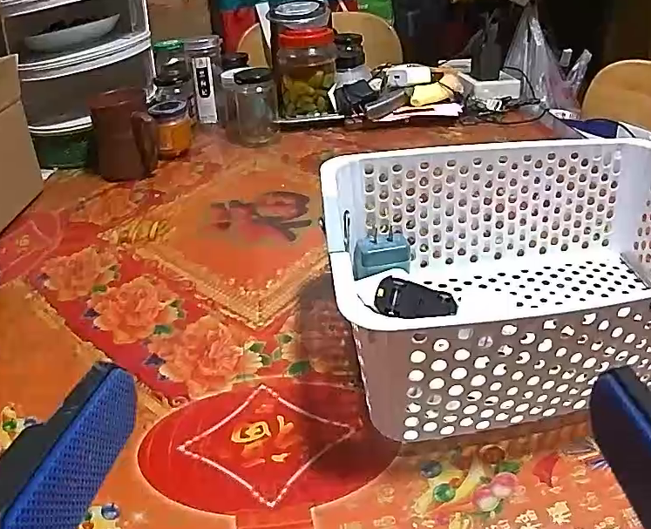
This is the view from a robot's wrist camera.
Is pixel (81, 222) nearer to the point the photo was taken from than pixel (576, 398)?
nope
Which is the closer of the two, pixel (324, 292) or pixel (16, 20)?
Of pixel (324, 292) and pixel (16, 20), the shallower in depth is pixel (324, 292).
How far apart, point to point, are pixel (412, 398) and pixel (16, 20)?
The actual distance between pixel (412, 398) and pixel (16, 20) is close to 79.1 centimeters.
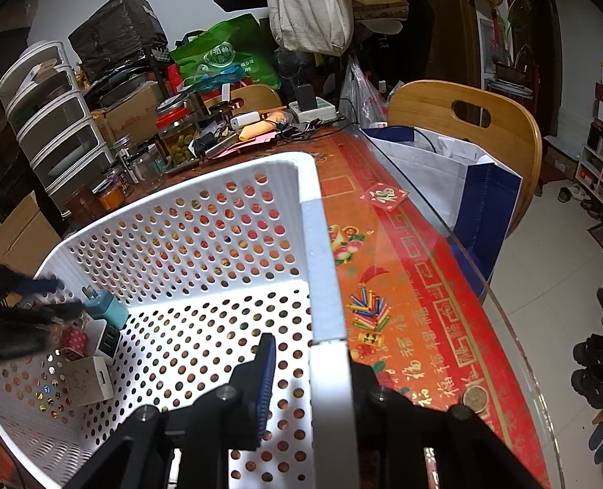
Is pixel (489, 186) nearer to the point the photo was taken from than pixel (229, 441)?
nope
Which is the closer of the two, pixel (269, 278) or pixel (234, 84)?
Of pixel (269, 278) and pixel (234, 84), the shallower in depth is pixel (269, 278).
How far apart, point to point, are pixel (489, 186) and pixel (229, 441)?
The actual distance between pixel (489, 186) and pixel (229, 441) is close to 52.1 centimeters.
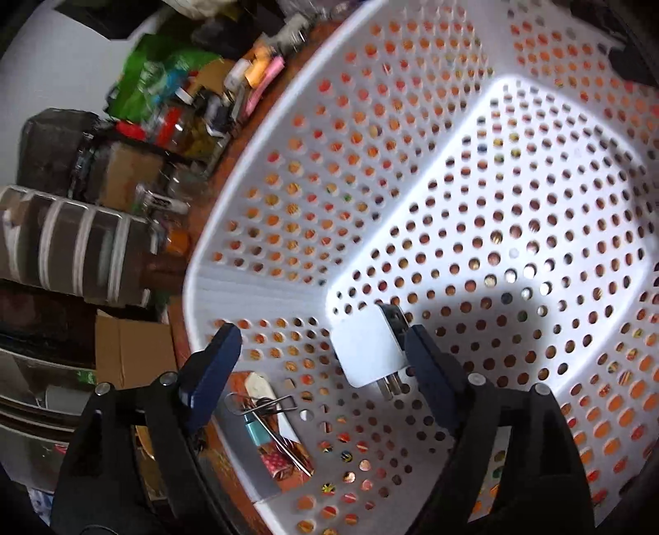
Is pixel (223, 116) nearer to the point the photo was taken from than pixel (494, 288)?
nope
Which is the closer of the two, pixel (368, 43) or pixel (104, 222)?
Of pixel (368, 43) and pixel (104, 222), the shallower in depth is pixel (368, 43).
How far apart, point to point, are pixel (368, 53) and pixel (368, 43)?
The actual distance between pixel (368, 53) and pixel (368, 43) is close to 0.7 centimeters.
